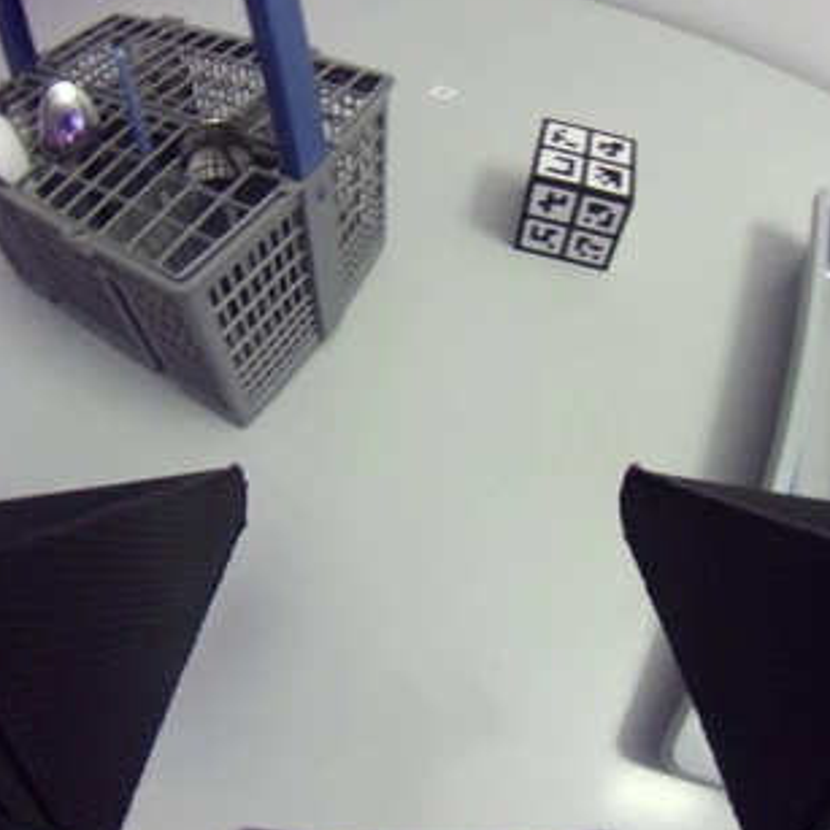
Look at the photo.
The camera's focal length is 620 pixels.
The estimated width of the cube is 2.3 in.
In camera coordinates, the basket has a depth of 8.3 in.
